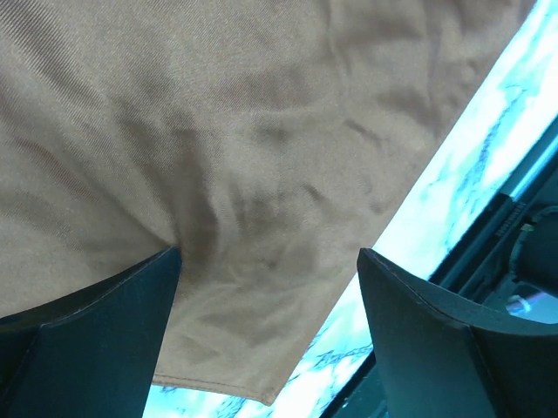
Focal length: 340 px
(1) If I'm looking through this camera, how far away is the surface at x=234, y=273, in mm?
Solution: It's roughly 170 mm from the lens.
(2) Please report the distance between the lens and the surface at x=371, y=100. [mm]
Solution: Somewhere near 173 mm.
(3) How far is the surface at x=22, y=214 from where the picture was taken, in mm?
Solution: Roughly 120 mm.
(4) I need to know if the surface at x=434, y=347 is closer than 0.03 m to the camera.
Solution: nope
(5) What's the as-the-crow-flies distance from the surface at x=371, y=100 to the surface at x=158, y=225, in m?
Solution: Roughly 0.120 m.
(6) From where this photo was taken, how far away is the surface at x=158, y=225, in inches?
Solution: Close to 5.7 in.
